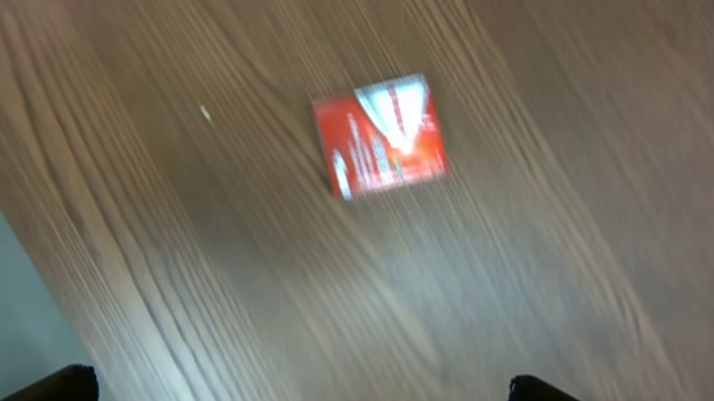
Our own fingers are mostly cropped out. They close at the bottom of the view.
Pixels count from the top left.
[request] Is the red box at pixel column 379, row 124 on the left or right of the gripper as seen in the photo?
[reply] Right, judging by the image.
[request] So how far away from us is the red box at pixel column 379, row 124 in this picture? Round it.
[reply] The camera is 13 inches from the red box at pixel column 379, row 124.
